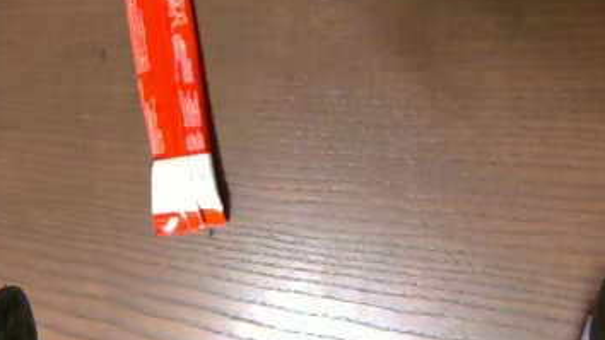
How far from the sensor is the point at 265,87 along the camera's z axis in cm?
24.6

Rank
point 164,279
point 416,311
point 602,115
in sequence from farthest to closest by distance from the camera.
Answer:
point 164,279 → point 416,311 → point 602,115

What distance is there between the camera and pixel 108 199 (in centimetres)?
27.0

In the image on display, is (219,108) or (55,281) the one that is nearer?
(219,108)

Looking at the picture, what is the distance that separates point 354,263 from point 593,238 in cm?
9.5

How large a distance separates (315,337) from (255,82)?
0.378ft

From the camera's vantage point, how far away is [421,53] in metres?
0.228

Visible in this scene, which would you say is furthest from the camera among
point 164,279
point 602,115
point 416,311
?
point 164,279

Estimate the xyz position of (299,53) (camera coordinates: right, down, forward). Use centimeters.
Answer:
(-0.1, -5.1, 24.1)

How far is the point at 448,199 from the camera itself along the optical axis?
0.753 feet

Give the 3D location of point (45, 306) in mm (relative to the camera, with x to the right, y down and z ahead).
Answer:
(-129, 68, 284)

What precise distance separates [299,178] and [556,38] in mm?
119

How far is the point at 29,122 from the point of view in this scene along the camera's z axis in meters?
0.279

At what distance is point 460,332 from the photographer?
232mm

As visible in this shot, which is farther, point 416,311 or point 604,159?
point 416,311

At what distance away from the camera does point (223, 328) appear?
259mm

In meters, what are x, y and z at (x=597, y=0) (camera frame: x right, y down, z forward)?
(0.114, -0.066, 0.210)

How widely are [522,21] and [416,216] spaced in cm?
9.0

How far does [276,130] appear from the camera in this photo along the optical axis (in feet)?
0.808

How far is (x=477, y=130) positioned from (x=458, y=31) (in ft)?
0.135

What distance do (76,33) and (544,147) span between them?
0.726ft

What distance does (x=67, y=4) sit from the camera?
26.9 centimetres
